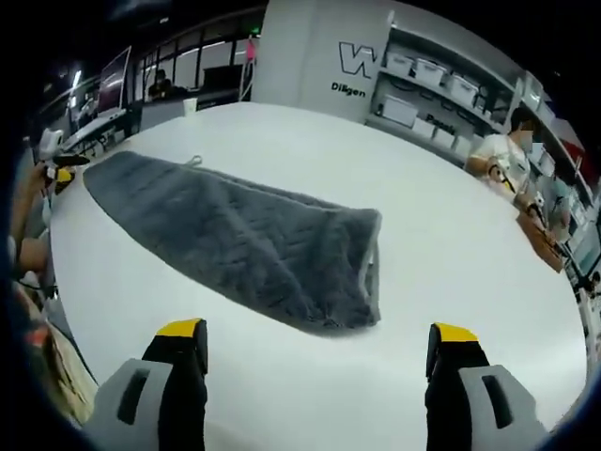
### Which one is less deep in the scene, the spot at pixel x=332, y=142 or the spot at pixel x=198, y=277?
the spot at pixel x=198, y=277

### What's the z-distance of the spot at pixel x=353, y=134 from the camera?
approximately 67.3 cm

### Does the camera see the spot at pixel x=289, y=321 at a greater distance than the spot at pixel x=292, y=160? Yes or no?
no

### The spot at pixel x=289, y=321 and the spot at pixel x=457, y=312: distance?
approximately 21.2 cm

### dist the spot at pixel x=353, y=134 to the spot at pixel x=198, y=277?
approximately 70.6 cm

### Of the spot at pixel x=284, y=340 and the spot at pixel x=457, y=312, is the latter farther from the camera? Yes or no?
yes

